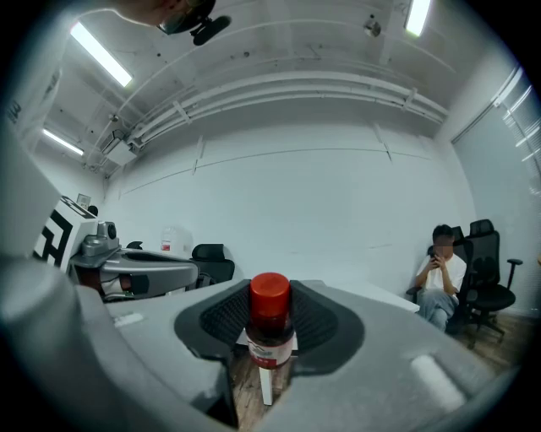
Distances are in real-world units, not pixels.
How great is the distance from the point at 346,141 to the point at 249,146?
1189mm

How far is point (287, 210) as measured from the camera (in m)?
1.202

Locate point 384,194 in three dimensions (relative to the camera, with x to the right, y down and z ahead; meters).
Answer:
(1.188, -0.216, 1.085)

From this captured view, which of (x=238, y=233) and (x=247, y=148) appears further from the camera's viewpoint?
(x=247, y=148)

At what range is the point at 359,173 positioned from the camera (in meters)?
1.179

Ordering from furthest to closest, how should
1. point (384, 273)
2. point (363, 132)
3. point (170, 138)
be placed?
point (170, 138) > point (363, 132) > point (384, 273)

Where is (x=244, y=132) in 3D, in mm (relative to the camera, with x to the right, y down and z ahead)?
(-369, -1123, 1551)

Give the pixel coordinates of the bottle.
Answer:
[271,325]

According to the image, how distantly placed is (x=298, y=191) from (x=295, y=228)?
0.361 meters

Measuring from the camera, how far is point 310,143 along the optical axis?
1.356 meters

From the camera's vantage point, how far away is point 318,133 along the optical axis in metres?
1.382

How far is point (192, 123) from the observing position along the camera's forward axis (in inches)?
72.94

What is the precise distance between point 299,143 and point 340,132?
1.898 ft

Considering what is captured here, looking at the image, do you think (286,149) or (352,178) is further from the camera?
(286,149)

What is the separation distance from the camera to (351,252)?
1.023 metres

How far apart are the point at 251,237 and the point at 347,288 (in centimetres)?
94.3

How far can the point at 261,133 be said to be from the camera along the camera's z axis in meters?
1.501

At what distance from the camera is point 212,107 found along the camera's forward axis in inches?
48.01
